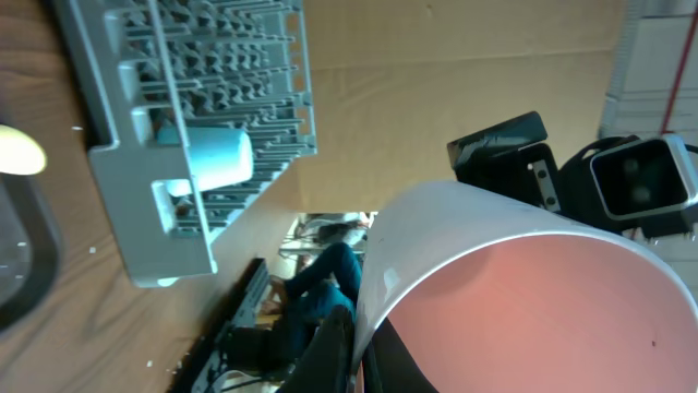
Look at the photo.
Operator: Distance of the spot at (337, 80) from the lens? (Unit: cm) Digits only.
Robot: 89.9
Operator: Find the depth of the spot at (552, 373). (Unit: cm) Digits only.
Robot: 10.4
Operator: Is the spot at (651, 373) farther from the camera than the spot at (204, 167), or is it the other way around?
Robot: spot at (204, 167)
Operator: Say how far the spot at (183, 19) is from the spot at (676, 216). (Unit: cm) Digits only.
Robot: 54.7
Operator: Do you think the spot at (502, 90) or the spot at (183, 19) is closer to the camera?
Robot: spot at (183, 19)
